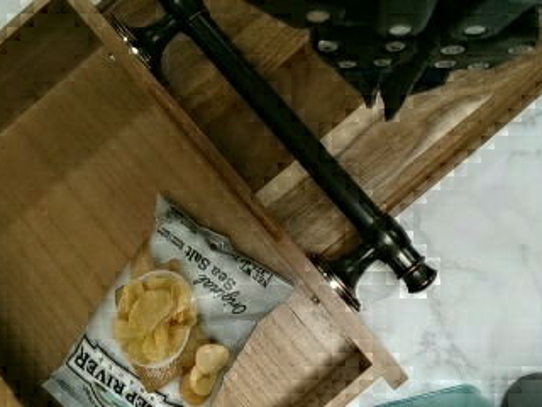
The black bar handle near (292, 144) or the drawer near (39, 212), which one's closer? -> The black bar handle.
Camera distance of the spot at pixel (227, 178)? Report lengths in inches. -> 14.2 inches.
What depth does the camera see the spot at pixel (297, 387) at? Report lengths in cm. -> 41.0 centimeters.
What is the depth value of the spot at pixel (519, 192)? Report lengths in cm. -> 43.4 centimeters.
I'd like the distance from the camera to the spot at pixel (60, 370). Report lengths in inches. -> 15.9 inches.
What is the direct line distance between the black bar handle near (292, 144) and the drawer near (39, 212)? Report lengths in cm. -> 22.5 centimeters.
